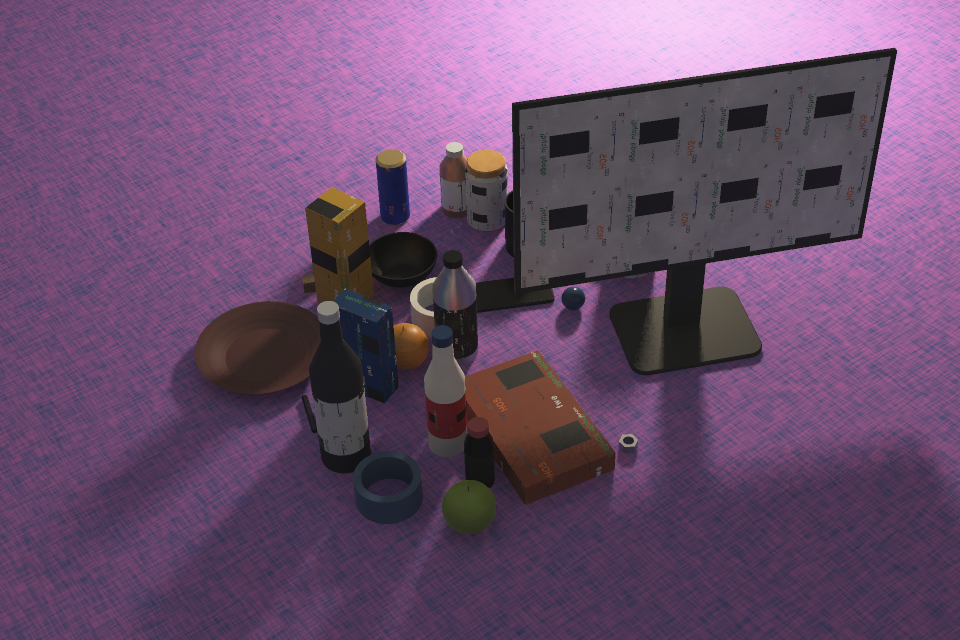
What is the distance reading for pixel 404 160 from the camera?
2636mm

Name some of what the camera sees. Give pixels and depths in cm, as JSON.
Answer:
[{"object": "can", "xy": [393, 187], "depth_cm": 265.2}, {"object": "phone", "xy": [505, 296], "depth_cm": 255.4}]

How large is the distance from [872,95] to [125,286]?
1.273 m

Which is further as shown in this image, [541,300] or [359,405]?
[541,300]

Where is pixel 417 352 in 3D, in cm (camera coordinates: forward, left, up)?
(240.1, 9.9, -5.1)

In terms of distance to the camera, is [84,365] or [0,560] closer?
[0,560]

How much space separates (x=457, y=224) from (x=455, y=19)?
2.254ft

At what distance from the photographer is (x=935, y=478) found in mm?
2247

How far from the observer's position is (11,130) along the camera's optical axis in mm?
2958

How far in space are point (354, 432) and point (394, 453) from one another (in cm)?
6.8

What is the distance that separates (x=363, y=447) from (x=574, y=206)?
477mm

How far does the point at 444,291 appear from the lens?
92.58 inches

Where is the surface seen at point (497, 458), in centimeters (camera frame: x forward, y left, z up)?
(227.9, -2.6, -20.8)

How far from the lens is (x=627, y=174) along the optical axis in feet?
7.342

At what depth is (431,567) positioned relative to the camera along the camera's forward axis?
2.148 meters

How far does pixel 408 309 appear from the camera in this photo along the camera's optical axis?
2549 millimetres

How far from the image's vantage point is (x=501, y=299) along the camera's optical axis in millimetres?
2549

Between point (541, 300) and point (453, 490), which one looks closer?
point (453, 490)
